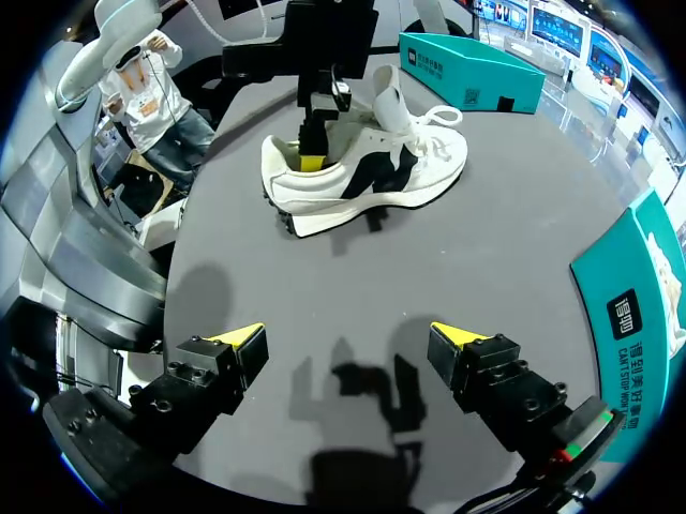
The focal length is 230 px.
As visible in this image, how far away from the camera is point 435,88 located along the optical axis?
44.8cm

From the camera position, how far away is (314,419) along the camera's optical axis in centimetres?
18.3

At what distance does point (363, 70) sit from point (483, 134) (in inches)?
14.11

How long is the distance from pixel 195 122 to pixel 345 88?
1181 millimetres

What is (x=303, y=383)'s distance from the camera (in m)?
0.204

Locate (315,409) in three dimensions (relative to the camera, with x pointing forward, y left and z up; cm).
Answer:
(18.8, 3.3, -16.8)

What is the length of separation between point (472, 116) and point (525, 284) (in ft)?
1.280

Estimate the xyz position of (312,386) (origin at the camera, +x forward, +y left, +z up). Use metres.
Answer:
(0.202, 0.037, -0.145)

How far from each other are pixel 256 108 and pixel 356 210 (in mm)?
536

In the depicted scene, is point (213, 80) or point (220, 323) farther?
point (213, 80)

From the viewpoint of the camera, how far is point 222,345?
72 millimetres

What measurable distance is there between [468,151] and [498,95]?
241 millimetres

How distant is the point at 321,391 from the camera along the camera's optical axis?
0.651 feet

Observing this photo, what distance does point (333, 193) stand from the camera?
0.244 metres

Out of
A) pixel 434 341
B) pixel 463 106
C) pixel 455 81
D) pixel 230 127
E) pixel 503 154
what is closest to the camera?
pixel 434 341

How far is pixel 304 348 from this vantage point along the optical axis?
0.224 meters

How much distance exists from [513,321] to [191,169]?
4.766 feet

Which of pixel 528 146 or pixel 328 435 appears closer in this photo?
pixel 328 435

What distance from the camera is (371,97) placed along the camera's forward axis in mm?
473

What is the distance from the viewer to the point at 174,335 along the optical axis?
9.66 inches

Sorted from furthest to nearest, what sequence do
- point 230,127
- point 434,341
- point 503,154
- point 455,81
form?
point 230,127 > point 455,81 > point 503,154 > point 434,341

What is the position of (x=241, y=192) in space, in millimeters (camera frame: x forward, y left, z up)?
(363, 187, 96)
